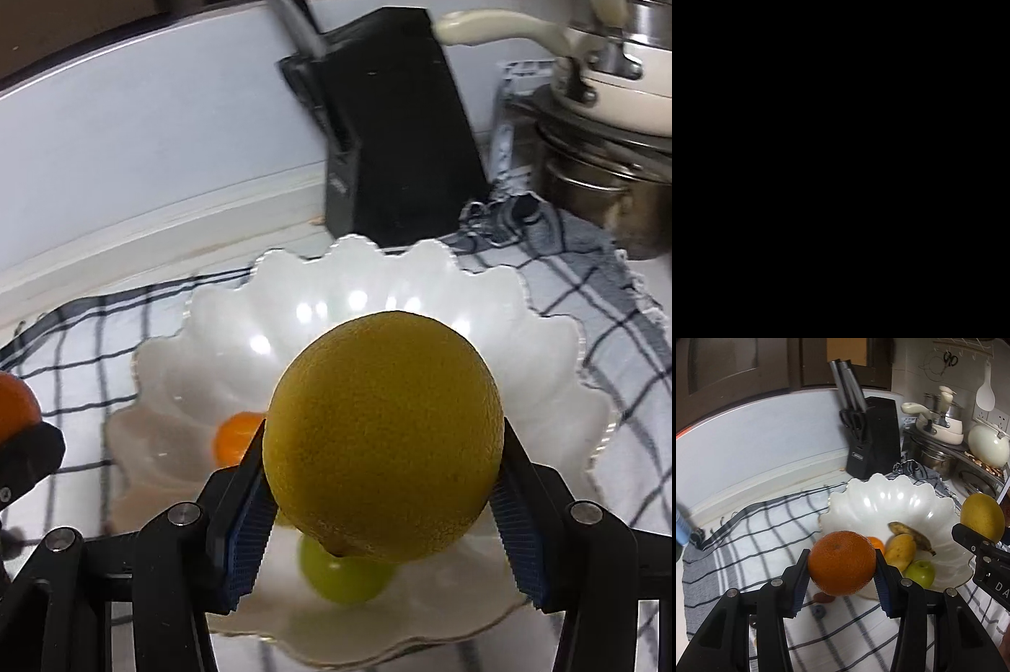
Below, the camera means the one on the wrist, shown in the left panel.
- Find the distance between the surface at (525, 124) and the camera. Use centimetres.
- Around 42.5 cm
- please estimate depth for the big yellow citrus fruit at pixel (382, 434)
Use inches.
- Around 3.2 in
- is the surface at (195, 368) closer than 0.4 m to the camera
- Yes
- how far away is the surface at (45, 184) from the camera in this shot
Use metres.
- Around 0.387 m
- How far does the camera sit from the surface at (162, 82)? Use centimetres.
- Around 36.5 cm
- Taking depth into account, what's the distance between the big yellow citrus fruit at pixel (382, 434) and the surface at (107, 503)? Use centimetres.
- Around 27.9 cm
